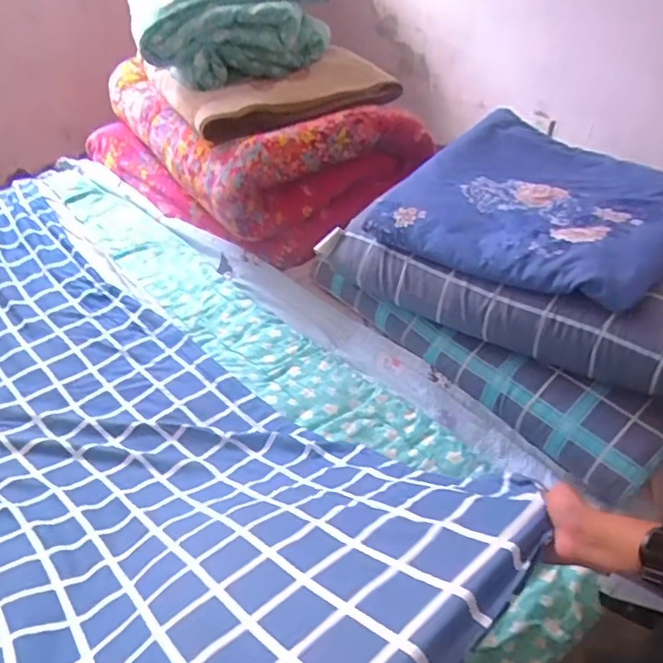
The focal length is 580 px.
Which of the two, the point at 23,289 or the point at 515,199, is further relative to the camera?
the point at 23,289

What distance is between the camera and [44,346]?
1299mm

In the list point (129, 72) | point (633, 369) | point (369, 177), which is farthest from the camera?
point (129, 72)

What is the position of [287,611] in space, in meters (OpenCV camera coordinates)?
(-0.047, 0.294, 0.576)

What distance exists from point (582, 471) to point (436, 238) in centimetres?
51.6

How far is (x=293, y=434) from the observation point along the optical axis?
1.033 metres

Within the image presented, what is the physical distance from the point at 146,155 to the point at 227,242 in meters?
0.429

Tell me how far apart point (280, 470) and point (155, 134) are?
1.105 metres

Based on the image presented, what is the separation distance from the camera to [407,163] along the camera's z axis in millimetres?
1544

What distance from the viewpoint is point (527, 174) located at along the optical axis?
4.119 feet

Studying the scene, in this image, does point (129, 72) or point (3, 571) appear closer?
point (3, 571)

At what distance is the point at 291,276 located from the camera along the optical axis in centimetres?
145.7

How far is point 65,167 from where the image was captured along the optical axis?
1780mm

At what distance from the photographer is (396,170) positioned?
1.544m

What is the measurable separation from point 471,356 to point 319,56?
899mm

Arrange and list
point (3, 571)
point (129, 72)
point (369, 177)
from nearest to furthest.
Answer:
point (3, 571) → point (369, 177) → point (129, 72)

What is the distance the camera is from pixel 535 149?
1.293m

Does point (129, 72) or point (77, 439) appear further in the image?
point (129, 72)

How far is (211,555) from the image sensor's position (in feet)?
2.345

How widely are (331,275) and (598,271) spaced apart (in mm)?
598

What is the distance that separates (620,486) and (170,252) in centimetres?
118.1

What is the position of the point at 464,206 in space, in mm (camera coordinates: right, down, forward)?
(265, -245, 1171)

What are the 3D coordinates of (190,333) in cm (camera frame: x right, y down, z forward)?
(-31.8, 0.8, 131.8)
